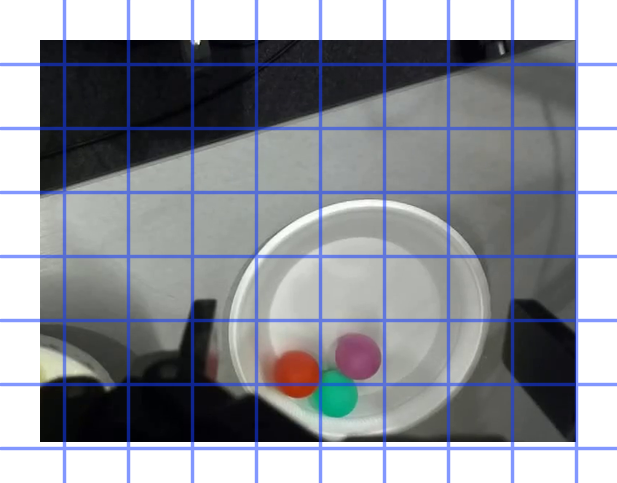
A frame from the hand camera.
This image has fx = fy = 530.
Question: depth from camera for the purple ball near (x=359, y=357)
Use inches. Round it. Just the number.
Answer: 18

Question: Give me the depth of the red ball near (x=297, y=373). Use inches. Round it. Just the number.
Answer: 18

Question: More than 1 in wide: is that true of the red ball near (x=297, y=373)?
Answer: Yes

